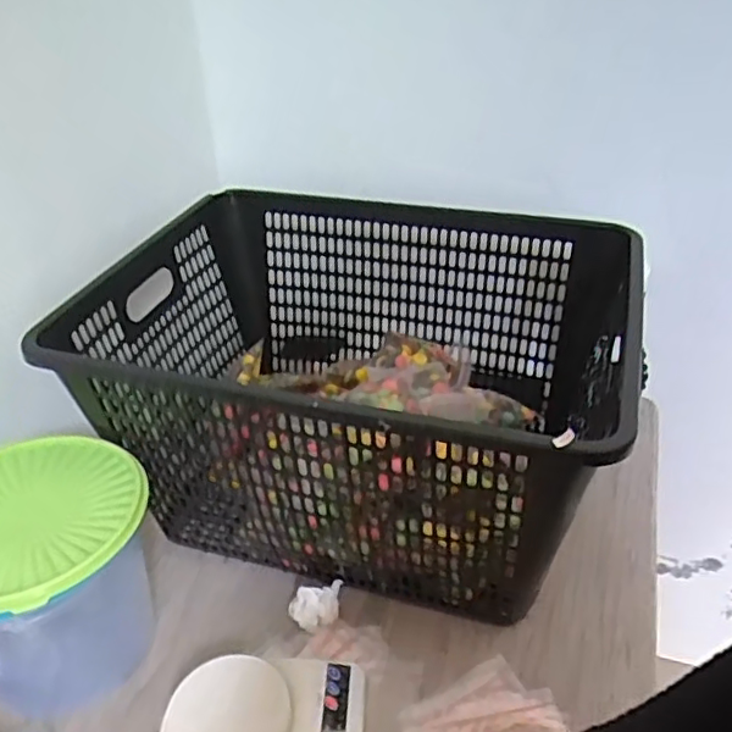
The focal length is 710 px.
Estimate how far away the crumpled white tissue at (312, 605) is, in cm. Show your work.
Endpoints: (288, 606), (339, 606)
Real size ≈ 5.4 cm
Size in pixels = 339 - 288 = 51 px
Distance = focal length * real size / size in pixels = 710 * 5.4 / 51 = 75.2 cm
